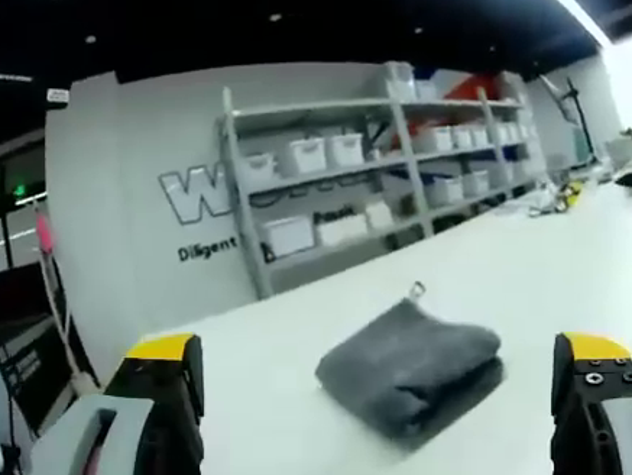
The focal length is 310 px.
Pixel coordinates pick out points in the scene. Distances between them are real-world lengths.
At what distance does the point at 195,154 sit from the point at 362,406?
2627 mm

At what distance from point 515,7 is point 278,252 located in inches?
150.06

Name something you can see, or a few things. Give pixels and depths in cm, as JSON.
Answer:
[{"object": "table", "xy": [514, 291], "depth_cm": 48.4}, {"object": "grey folded towel", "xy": [410, 362], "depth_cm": 30.2}]

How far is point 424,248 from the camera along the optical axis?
1117 millimetres

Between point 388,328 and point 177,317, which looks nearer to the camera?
point 388,328

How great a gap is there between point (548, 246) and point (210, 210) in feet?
8.036

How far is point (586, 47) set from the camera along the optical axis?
2.978 meters

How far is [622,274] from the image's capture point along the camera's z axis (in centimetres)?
32.2

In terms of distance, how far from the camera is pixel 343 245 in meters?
2.453

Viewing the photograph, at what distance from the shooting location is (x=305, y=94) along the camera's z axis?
292.2 cm

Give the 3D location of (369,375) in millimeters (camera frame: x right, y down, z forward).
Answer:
(53, 154, 312)

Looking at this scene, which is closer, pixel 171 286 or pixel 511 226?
pixel 511 226

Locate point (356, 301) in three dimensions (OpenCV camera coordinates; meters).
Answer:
(0.098, 0.162, 0.754)

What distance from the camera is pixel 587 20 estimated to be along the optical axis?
6.473 feet

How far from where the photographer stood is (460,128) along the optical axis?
296.4 centimetres

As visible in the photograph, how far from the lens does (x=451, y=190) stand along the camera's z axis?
295.6cm

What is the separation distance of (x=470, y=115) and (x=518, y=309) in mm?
3947
